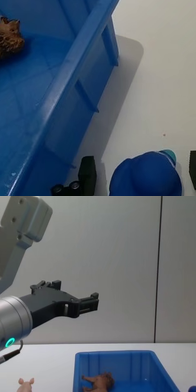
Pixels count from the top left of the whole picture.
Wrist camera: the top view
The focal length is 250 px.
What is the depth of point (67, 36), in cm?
23.0
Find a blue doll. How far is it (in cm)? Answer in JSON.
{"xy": [145, 186], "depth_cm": 13.8}
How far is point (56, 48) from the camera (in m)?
0.234
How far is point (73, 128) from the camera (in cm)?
17.2
